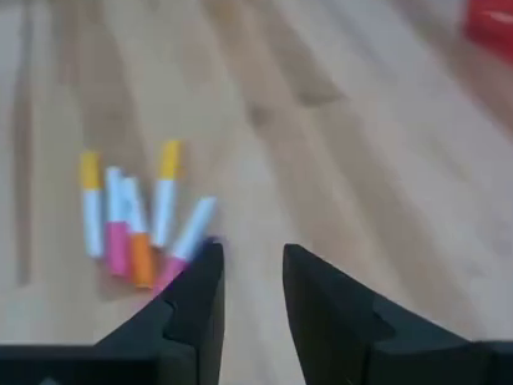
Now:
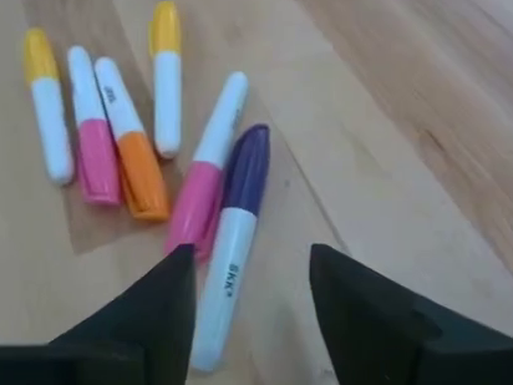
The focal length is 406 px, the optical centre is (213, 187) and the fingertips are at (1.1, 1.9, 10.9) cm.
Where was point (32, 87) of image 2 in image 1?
[84, 193]
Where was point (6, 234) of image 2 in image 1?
[63, 286]
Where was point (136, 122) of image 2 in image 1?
[142, 226]
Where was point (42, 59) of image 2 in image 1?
[90, 175]
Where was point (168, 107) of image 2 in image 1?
[161, 218]
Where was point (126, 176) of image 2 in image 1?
[133, 260]
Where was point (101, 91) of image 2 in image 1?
[124, 203]
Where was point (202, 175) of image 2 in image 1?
[174, 266]
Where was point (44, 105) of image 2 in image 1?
[89, 207]
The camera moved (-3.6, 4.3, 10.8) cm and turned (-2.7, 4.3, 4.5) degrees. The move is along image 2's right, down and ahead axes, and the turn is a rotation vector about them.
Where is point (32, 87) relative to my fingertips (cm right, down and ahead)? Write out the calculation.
In image 1: (84, 193)
Lens distortion: small
With the camera's turn undone = (84, 193) rotated by (2.7, -4.3, -4.5) degrees = (50, 185)
Parallax in y = 185 - 87 = 98 px
Pixels from centre = 185 - 187 = -2 px
Depth = (focal length * move down - pixels from centre * move ahead) / parallax = (406 * 4.3 - (-2) * 10.8) / 98 = (1745.8 - (-21.6)) / 98 = 1767.4 / 98 = 18.0 cm
Right of the camera = (x - centre x) * depth / focal length = (32 - 213) * 18.0 / 406 = -8.0 cm
Down from the camera = (y - centre y) * depth / focal length = (87 - 187) * 18.0 / 406 = -4.4 cm
Offset = (right, down, depth) - fingertips = (-8.0, -4.4, 18.0) - (1.1, 1.9, 10.9) = (-9.1, -6.3, 7.1) cm
Between the fingers? no
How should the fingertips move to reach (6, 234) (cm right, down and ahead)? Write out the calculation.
In image 1: (63, 286)
Lens distortion: small
With the camera's turn undone = (63, 286) rotated by (2.7, -4.3, -4.5) degrees = (37, 281)
Parallax in y = 281 - 234 = 47 px
Pixels from centre = 281 - 187 = 94 px
Depth = (focal length * move down - pixels from centre * move ahead) / parallax = (406 * 4.3 - 94 * 10.8) / 47 = (1745.8 - 1015.2) / 47 = 730.6 / 47 = 15.5 cm
Right of the camera = (x - centre x) * depth / focal length = (6 - 213) * 15.5 / 406 = -7.9 cm
Down from the camera = (y - centre y) * depth / focal length = (234 - 187) * 15.5 / 406 = 1.8 cm
Offset = (right, down, depth) - fingertips = (-7.9, 1.8, 15.5) - (1.1, 1.9, 10.9) = (-9.0, -0.1, 4.6) cm
Between the fingers? no
